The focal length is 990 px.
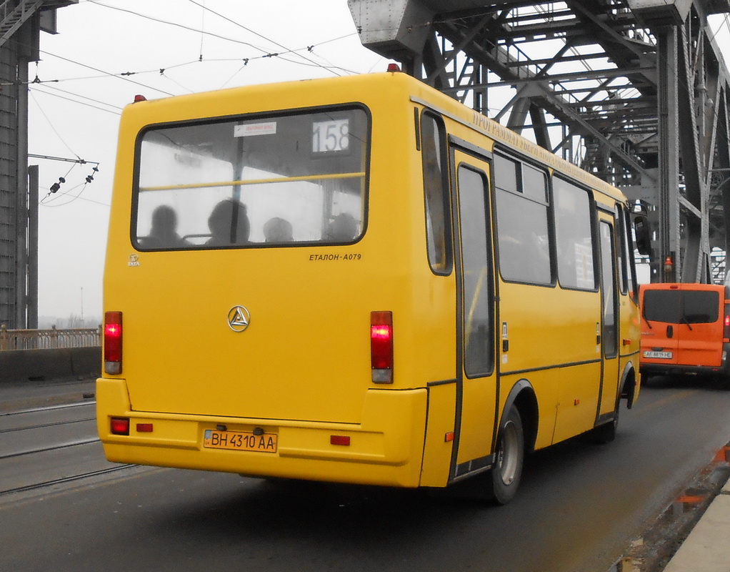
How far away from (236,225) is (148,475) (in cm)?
302

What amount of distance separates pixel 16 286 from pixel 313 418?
1097 inches

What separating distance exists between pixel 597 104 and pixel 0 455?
32490 millimetres

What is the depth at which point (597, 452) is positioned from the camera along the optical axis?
32.5ft

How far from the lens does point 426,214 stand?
5.85 metres

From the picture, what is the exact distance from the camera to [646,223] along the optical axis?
10.9 meters

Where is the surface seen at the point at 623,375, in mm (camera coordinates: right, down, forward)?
(2747, 943, 10523)

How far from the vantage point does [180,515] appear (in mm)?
6648

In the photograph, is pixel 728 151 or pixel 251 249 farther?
pixel 728 151

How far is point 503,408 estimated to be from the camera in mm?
6852

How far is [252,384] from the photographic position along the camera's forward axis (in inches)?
235

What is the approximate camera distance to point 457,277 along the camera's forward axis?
6.10 meters

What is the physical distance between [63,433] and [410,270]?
681 cm

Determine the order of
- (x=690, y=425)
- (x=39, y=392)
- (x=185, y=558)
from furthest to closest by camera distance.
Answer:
(x=39, y=392)
(x=690, y=425)
(x=185, y=558)

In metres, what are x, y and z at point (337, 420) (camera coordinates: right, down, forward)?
(-0.16, 0.77, 5.69)

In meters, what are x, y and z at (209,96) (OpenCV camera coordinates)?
(-1.00, -1.22, 6.40)

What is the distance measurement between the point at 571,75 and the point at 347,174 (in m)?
26.1

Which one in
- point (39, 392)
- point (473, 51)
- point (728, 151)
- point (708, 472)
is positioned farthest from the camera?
point (728, 151)

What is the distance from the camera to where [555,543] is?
6023 mm

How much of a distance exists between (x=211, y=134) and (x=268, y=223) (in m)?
0.76

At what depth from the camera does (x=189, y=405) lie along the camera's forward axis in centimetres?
613

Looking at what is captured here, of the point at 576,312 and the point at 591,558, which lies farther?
the point at 576,312
